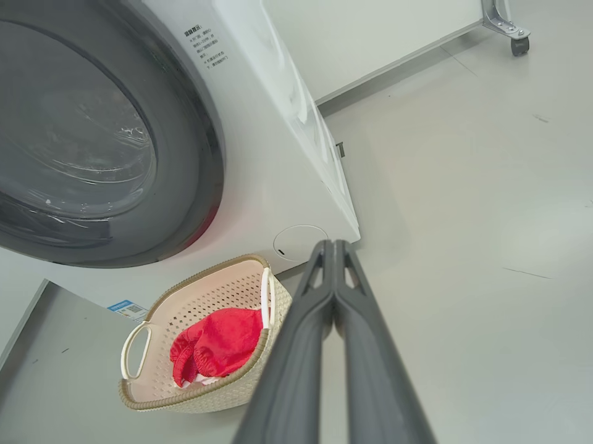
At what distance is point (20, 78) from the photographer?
1.271 ft

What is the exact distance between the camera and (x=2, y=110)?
0.418 meters

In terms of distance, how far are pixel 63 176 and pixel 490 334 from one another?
68.3 centimetres

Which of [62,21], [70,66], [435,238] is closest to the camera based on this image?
[62,21]

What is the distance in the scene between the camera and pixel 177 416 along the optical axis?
55.7 cm

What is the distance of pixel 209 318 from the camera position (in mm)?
504

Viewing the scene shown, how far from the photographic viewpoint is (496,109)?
68.7 centimetres

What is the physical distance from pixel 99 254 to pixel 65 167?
0.465 ft

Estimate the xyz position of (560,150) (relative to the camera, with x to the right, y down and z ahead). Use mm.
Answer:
(492, -136, 530)

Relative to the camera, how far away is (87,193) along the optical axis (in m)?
0.514

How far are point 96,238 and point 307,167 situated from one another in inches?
13.77

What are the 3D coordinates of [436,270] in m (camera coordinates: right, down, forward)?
(0.238, 0.081, 0.499)

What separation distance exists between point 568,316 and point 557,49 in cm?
73.3

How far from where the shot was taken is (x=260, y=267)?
21.45 inches

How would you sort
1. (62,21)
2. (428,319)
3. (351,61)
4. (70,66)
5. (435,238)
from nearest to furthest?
(62,21), (70,66), (428,319), (435,238), (351,61)

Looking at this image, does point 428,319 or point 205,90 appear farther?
point 428,319

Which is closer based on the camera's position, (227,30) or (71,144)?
(227,30)

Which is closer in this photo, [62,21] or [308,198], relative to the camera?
[62,21]

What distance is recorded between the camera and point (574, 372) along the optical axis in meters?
0.318

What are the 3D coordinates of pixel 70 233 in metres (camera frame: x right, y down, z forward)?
(-0.355, 0.018, 0.495)

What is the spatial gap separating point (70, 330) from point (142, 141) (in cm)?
84.1

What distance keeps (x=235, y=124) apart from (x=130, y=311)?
508 mm

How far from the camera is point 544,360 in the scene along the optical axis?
13.45 inches
